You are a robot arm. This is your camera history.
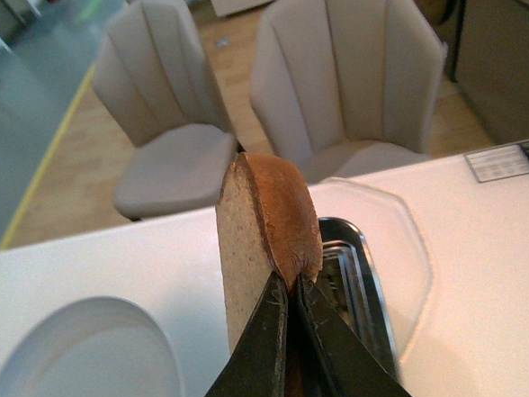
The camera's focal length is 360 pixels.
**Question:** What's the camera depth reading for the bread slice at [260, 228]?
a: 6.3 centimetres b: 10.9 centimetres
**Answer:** b: 10.9 centimetres

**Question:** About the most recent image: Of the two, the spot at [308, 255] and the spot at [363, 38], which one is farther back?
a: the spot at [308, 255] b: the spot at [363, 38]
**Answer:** b: the spot at [363, 38]

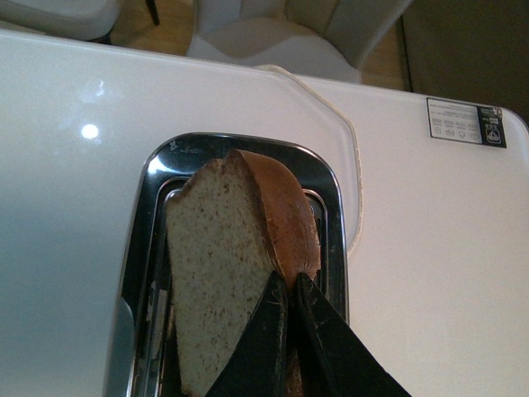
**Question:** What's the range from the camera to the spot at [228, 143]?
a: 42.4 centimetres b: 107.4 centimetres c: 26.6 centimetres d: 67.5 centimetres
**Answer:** c: 26.6 centimetres

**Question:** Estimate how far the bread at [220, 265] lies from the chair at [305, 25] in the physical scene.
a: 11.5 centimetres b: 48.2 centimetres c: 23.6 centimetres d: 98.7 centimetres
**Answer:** d: 98.7 centimetres

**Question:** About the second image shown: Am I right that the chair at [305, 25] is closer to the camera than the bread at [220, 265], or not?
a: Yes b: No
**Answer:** b: No

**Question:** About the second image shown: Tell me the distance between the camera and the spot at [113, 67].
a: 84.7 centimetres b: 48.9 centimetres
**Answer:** b: 48.9 centimetres

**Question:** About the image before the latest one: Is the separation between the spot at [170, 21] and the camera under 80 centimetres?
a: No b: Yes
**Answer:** a: No

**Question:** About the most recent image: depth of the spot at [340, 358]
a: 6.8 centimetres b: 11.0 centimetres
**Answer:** a: 6.8 centimetres

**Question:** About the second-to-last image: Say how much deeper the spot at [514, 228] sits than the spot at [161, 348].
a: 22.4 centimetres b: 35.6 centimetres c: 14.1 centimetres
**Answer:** a: 22.4 centimetres

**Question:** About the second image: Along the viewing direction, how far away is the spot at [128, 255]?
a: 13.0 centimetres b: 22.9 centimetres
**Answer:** b: 22.9 centimetres

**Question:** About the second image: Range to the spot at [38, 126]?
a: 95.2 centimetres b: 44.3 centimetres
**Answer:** b: 44.3 centimetres

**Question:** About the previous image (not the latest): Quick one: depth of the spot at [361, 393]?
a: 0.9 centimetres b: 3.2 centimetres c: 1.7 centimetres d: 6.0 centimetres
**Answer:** d: 6.0 centimetres

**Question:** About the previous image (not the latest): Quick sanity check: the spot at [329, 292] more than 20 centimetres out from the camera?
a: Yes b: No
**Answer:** a: Yes

